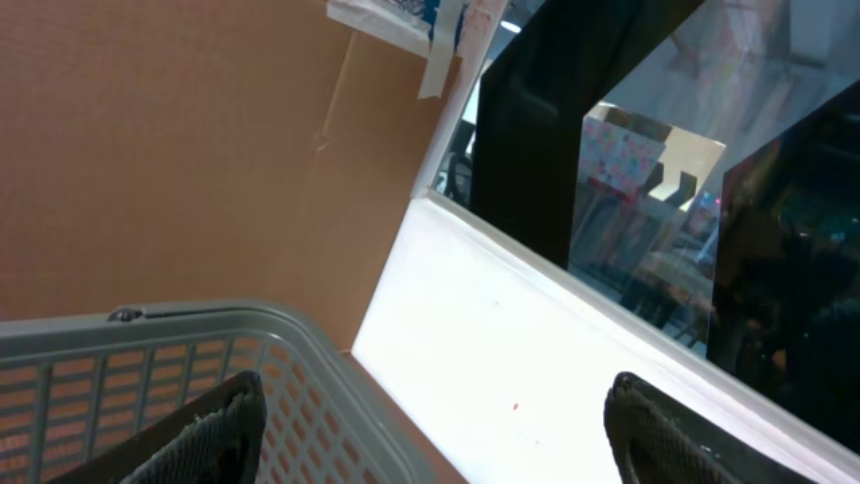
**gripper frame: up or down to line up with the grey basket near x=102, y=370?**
Down.

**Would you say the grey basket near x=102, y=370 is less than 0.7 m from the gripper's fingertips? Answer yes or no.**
Yes.

